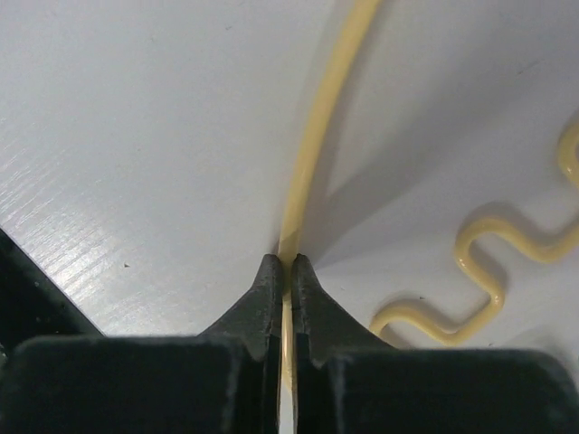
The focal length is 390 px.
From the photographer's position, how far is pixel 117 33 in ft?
0.416

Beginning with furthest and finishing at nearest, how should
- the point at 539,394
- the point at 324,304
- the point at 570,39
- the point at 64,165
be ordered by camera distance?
the point at 64,165 > the point at 570,39 > the point at 324,304 > the point at 539,394

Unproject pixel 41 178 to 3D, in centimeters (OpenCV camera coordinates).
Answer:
(-9.2, -1.4, 14.5)

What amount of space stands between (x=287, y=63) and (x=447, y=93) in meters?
0.053

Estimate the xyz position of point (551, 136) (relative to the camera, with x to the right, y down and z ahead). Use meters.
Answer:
(0.089, -0.027, 0.130)

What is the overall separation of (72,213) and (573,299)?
7.70 inches

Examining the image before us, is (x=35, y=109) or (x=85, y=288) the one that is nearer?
(x=35, y=109)

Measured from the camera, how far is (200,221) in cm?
14.7

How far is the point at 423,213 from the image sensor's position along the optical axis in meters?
0.141

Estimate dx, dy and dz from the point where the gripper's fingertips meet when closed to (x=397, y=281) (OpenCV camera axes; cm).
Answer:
(4.2, 0.8, 0.1)

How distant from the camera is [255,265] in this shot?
0.152 metres

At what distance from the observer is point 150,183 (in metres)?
0.143

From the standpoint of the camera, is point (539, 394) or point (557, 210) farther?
point (557, 210)

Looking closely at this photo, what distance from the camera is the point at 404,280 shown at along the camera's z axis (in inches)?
5.92

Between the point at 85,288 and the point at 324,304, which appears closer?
the point at 324,304

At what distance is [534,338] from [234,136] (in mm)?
142

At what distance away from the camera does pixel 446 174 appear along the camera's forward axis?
13.6 cm

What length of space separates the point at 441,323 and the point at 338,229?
5.8 centimetres

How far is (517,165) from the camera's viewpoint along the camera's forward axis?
134 mm

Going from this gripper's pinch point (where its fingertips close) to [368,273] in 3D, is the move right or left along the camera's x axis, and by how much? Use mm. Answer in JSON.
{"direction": "right", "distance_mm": 31}

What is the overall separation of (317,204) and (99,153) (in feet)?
0.265

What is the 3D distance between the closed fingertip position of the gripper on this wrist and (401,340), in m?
0.058

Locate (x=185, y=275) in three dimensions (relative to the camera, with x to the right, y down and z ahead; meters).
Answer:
(-0.041, 0.023, 0.155)

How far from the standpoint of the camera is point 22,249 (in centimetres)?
15.7

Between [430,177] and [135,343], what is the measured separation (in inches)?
4.84

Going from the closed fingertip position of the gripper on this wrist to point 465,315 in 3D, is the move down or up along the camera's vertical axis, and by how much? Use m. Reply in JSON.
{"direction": "down", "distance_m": 0.022}

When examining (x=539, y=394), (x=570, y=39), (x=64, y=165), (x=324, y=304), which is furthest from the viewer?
(x=64, y=165)
